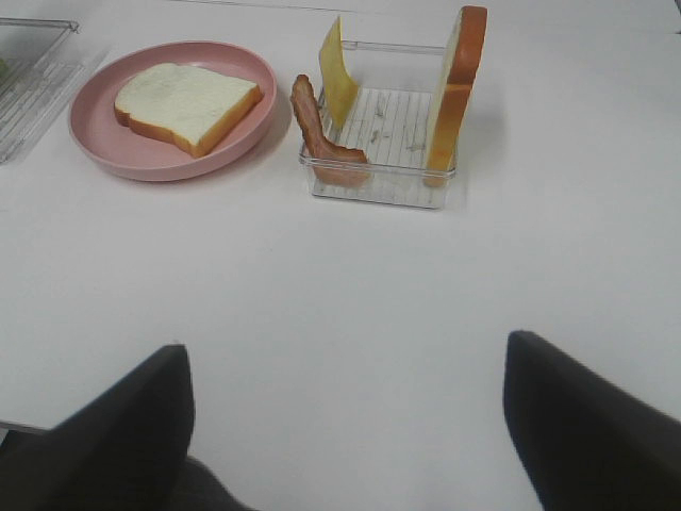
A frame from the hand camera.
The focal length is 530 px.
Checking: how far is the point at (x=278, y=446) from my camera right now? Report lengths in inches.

13.5 in

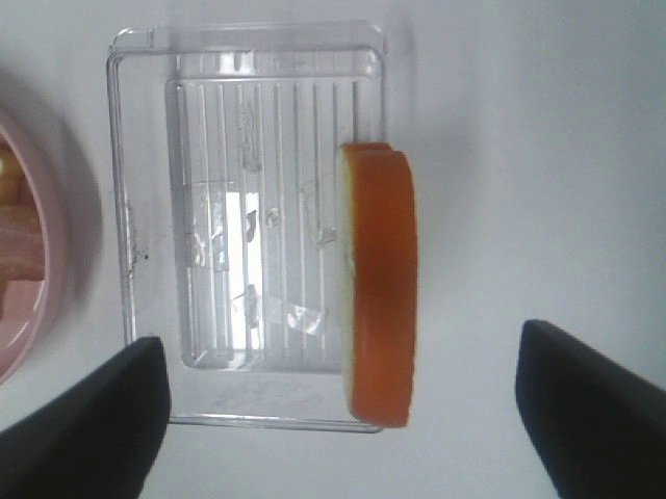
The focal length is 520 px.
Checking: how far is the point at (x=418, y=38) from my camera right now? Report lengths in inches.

10.9 in

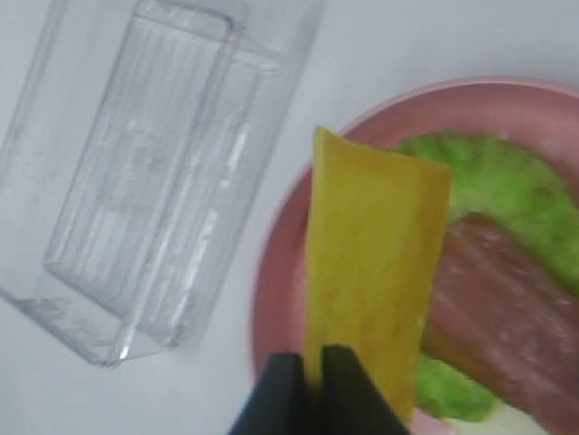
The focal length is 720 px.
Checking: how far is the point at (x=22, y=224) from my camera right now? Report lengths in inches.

18.3 in

